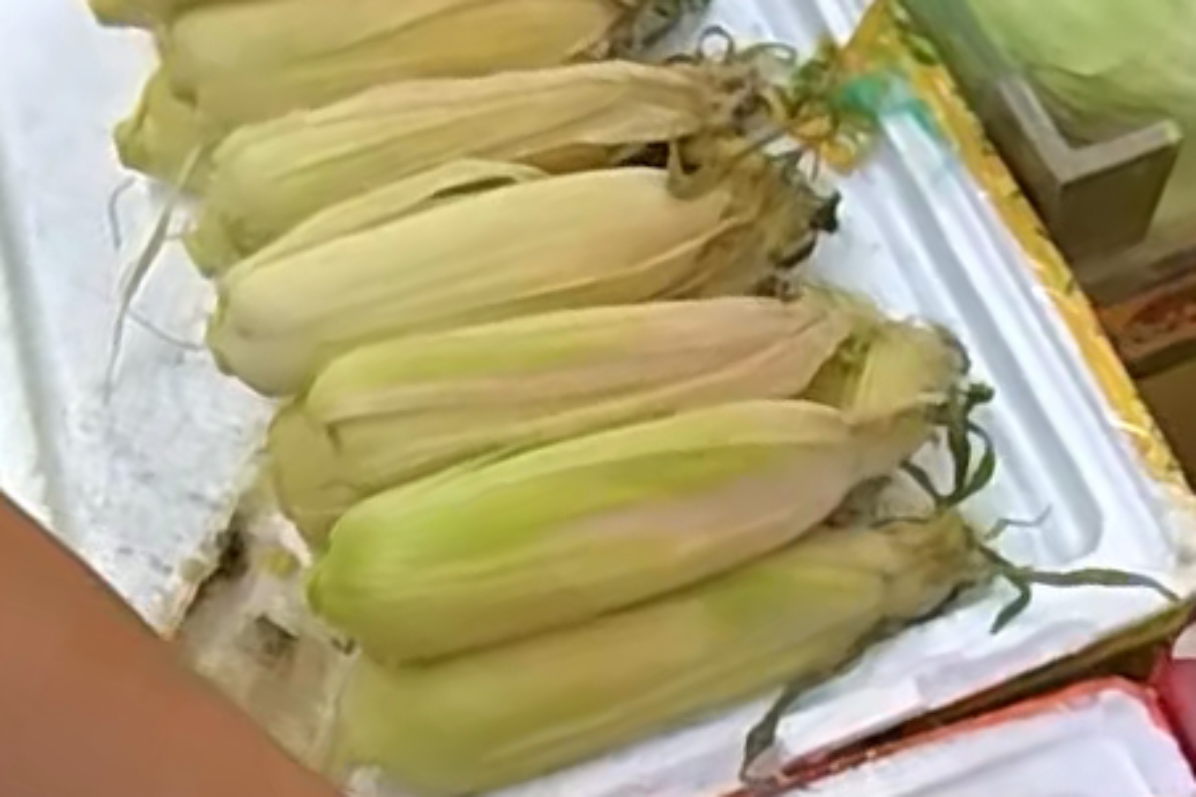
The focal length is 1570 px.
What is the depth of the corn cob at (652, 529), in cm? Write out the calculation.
Endpoints: (309, 601), (909, 449)
Real size: about 21.9 cm
Apparent size = sqrt((909 - 309)^2 + (601 - 449)^2) = 619 px
Distance from the camera = focal length * real size / apparent size = 1570 * 21.9 / 619 = 55.5 cm
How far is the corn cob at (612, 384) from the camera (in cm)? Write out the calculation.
Endpoints: (276, 503), (931, 327)
Real size: about 25.4 cm
Apparent size = sqrt((931 - 276)^2 + (503 - 327)^2) = 678 px
Distance from the camera = focal length * real size / apparent size = 1570 * 25.4 / 678 = 58.8 cm
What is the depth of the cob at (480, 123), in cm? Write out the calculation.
Endpoints: (197, 220), (771, 61)
Real size: about 24.4 cm
Apparent size = sqrt((771 - 197)^2 + (220 - 61)^2) = 596 px
Distance from the camera = focal length * real size / apparent size = 1570 * 24.4 / 596 = 64.3 cm
